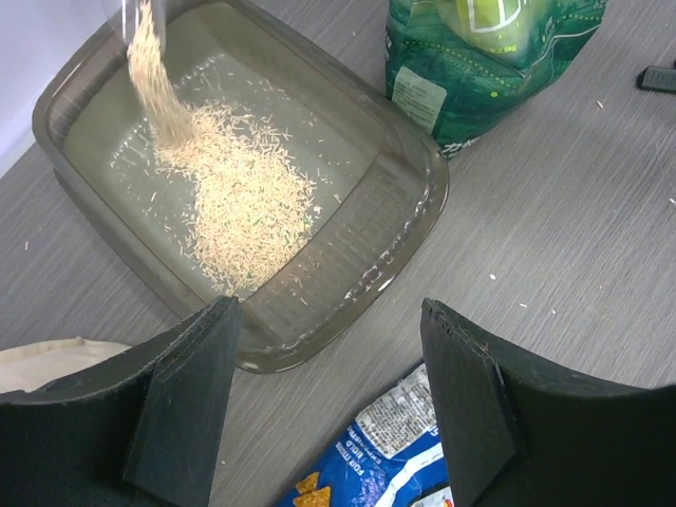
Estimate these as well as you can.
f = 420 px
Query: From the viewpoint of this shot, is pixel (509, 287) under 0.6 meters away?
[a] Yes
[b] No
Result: a
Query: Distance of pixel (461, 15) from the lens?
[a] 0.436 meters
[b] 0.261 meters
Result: b
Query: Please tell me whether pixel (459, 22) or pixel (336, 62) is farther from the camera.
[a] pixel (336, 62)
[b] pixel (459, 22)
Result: a
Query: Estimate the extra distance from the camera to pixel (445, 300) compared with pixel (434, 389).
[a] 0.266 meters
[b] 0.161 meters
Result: a
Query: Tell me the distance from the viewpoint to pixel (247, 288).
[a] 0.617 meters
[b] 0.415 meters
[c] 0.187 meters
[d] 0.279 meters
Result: b
